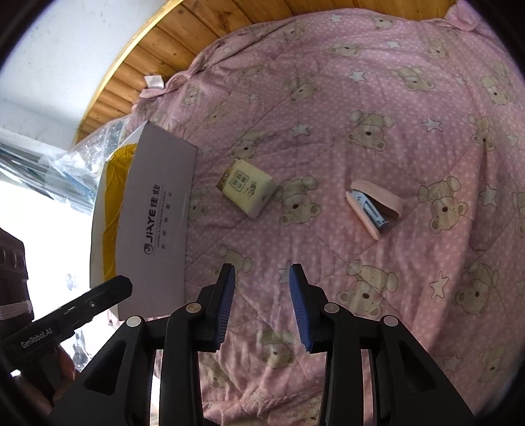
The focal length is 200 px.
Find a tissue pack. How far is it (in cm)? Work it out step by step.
Location: (248, 187)
Edges: (234, 203), (258, 169)
Size in pixels = √((258 - 234)² + (203 - 169)²) = 42 px
Real size ≈ 5.3 cm
Distance from the camera = focal length × real size / size in pixels = 200 × 5.3 / 42 = 25.2 cm
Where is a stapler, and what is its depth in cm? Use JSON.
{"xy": [374, 206], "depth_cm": 17.7}
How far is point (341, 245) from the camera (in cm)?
20.1
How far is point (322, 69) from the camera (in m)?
0.250
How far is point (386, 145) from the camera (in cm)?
19.1
